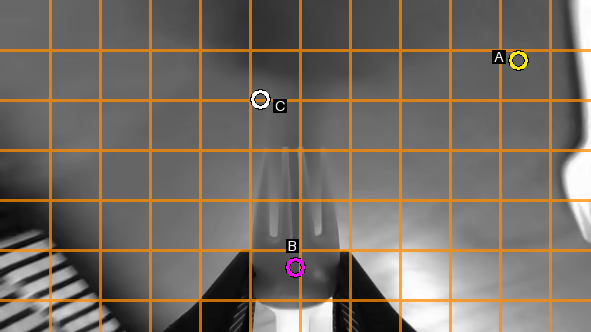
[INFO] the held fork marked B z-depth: 8.2 cm.
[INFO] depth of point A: 16.3 cm.
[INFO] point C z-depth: 18.0 cm.
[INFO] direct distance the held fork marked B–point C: 12.0 cm.
